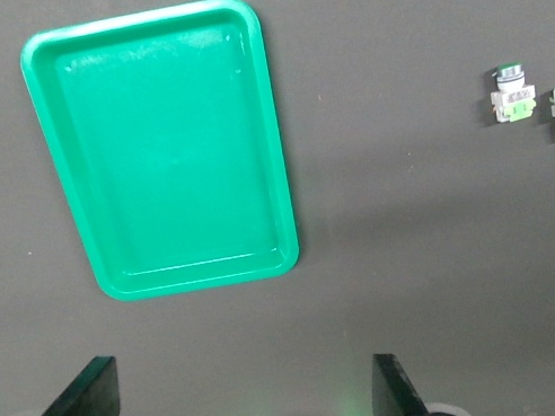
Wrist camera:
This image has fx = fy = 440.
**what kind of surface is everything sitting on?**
It's a plain, flat grey surface with a few light specks.

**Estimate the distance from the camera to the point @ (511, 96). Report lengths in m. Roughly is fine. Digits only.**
0.50

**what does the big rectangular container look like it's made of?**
shiny molded plastic

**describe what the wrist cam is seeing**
A shallow green rectangular tray sits empty and slightly rotated at the upper left. A small white and green part, like a push-button or switch, is at the upper right, with a bit of something else cut off at the edge beside it. Two dark gripper fingers show at the bottom.

